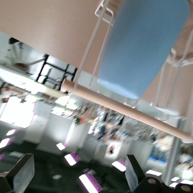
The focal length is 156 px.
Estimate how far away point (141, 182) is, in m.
0.104
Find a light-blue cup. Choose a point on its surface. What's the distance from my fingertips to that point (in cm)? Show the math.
Where the fingertips would meet: at (80, 157), depth ~ 16.4 cm
Light-blue cup: at (141, 44), depth ~ 15.5 cm
Ahead = object depth - fingertip depth = 15.5 - 16.4 = -0.9 cm
Right of the fingertips ~ 6.1 cm
Down from the fingertips ~ -11.6 cm
Total distance = sqrt(ahead**2 + right**2 + down**2) = sqrt((-0.9)**2 + 6.1**2 + (-11.6)**2) = 13.1 cm
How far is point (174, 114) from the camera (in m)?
0.252
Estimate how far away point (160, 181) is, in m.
0.104
